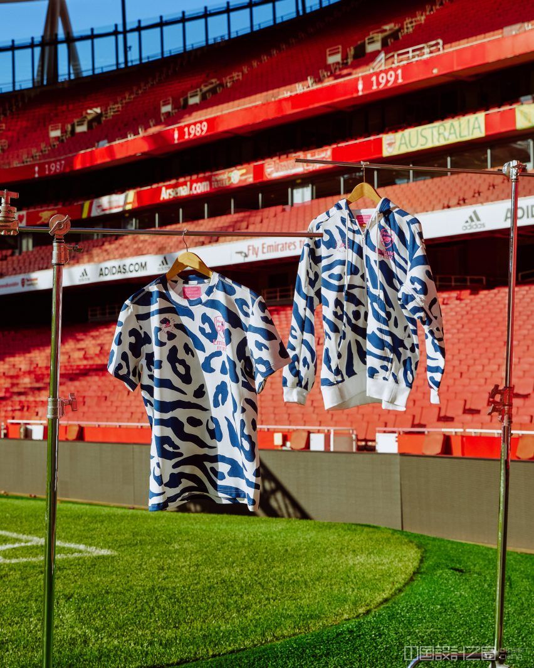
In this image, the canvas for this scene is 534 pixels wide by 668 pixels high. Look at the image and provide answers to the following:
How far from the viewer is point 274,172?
20.7 meters

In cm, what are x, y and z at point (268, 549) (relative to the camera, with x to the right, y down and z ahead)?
(2, 223, 743)

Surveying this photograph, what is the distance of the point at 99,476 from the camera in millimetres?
11172

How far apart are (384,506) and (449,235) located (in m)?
8.42

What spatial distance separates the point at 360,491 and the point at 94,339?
46.0ft

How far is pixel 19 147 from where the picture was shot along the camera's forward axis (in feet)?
91.4

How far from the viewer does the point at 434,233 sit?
51.0 feet

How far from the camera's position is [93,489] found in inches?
443

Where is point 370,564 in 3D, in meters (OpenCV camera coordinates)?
(0.96, 2.15, 6.67)

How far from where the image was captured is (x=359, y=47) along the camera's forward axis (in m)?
22.0

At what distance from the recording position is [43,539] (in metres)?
7.93

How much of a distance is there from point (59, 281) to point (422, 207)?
49.4 ft

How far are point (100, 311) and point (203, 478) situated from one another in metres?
21.5

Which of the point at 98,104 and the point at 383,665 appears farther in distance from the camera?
the point at 98,104

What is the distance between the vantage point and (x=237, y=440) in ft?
12.4

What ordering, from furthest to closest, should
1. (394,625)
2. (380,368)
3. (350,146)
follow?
(350,146), (394,625), (380,368)

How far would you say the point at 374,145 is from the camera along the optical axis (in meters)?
18.7

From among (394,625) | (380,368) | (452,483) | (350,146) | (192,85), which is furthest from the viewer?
(192,85)

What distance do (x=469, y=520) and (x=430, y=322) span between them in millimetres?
4655

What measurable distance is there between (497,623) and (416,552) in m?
3.78

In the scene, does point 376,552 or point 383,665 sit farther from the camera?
point 376,552

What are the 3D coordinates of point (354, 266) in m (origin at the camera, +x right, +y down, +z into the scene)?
(0.47, -0.36, 3.87)

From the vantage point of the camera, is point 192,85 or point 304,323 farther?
point 192,85
